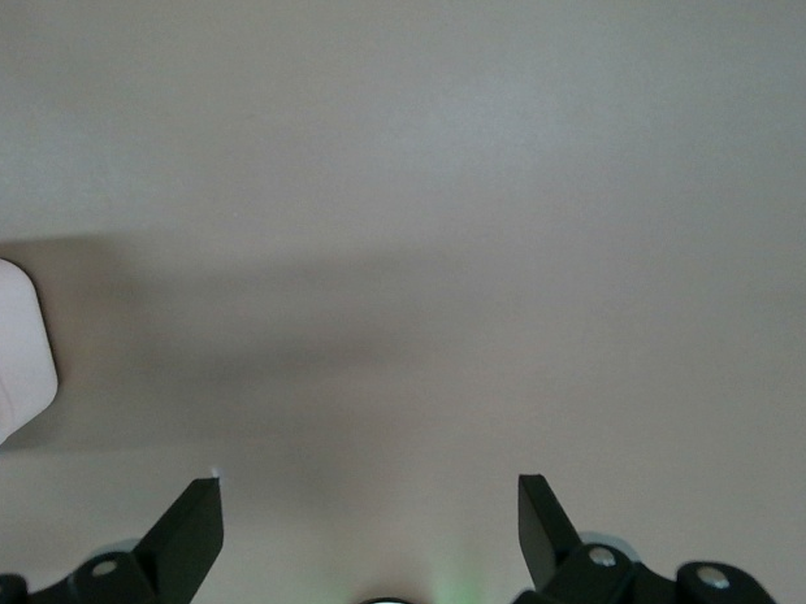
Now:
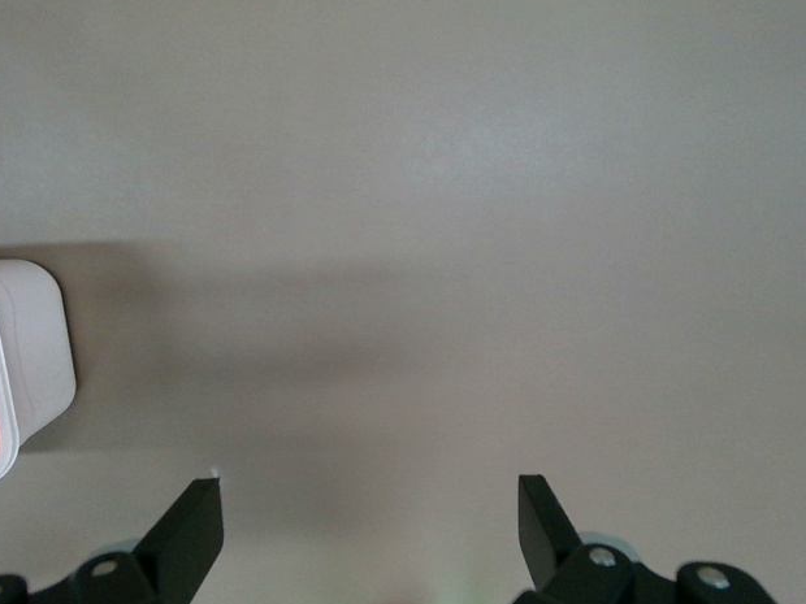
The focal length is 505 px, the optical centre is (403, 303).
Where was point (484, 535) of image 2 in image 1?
[477, 518]
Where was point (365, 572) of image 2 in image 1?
[360, 558]
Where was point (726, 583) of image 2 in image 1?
on the gripper
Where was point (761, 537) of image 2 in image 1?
[756, 508]
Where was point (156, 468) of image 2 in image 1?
[144, 462]
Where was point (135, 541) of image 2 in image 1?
on the gripper
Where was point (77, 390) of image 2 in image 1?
[58, 387]
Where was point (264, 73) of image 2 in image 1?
[229, 54]
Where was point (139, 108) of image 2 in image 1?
[103, 96]
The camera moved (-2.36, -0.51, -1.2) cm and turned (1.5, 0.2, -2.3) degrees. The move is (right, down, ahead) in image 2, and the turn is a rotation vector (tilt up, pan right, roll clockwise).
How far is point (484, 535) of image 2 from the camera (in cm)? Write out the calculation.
Match in image 1: (477, 518)
Lens distortion: small
With the camera's turn undone = (477, 518) rotated by (-1.5, -0.2, 2.3) degrees = (467, 536)
Parallax in x = 467 - 484 = -17 px
Pixels from centre = 467 - 403 = 64 px
Depth = (focal length * move right - pixels from centre * move ahead) / parallax = (505 * (-2.36) - 64 * (-1.2)) / (-17) = (-1191.8 - (-76.8)) / (-17) = -1115 / (-17) = 65.6 cm
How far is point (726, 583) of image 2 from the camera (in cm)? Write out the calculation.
Match in image 1: it moves with the camera, so can't triangulate
Depth ≈ 9.2 cm
